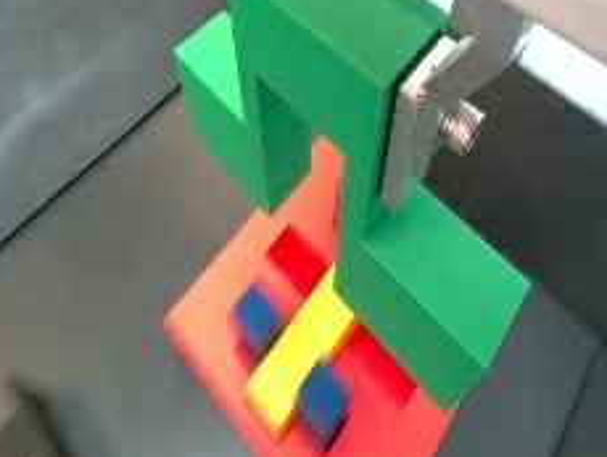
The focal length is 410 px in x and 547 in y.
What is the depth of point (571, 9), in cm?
6.3
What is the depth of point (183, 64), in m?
0.19
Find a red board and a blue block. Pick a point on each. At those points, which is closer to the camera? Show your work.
Red board: pixel (391, 434), depth ≈ 33.3 cm
Blue block: pixel (323, 400), depth ≈ 29.3 cm
Comparison: 29.3 < 33.3
Answer: blue block
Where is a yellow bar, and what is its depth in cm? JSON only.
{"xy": [323, 323], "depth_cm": 34.4}
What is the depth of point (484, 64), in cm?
9.0
